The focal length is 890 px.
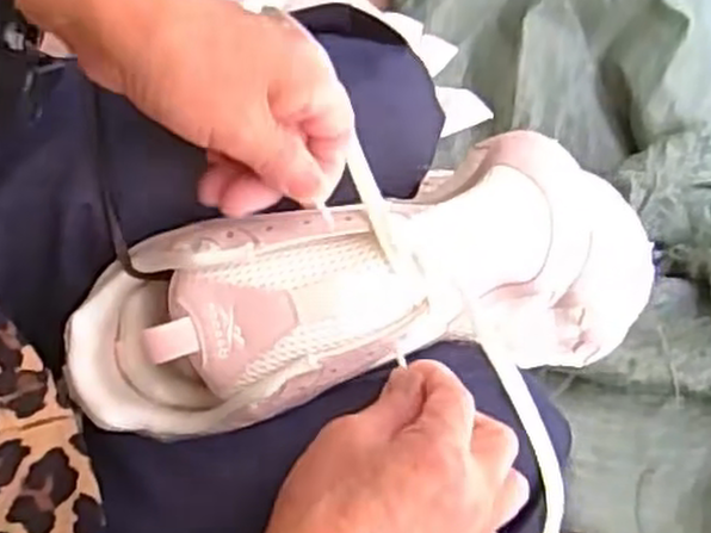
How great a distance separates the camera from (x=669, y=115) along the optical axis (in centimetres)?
92.3

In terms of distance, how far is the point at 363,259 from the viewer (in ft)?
1.279

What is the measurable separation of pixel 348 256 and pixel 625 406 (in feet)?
1.884

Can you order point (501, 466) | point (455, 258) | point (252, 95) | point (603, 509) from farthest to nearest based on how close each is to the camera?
point (603, 509), point (455, 258), point (501, 466), point (252, 95)

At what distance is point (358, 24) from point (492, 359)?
0.184m

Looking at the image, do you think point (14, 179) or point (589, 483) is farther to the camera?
point (589, 483)

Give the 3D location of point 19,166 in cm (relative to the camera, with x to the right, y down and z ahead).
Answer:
(-15.5, -4.6, 40.5)

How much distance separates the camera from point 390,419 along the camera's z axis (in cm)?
34.8

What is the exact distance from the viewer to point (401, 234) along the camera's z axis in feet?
1.290

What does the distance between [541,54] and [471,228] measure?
574 mm

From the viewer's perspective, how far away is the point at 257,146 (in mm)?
331

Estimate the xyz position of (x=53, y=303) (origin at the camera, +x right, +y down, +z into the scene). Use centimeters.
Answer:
(-14.3, 1.8, 41.7)

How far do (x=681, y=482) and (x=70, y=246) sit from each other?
2.254 ft

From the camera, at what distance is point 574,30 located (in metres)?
0.944

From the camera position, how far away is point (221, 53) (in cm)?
30.6

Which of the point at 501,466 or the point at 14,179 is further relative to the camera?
the point at 14,179

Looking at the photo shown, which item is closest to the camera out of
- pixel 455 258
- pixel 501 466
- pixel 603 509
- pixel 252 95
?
pixel 252 95

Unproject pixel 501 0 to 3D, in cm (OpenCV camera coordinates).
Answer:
(15.5, -28.4, 96.9)

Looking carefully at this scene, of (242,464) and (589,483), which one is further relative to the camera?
(589,483)

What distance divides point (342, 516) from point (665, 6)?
2.479 feet

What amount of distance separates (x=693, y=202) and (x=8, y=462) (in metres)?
0.726

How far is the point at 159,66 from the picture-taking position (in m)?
0.304

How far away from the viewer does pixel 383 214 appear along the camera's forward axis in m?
0.394
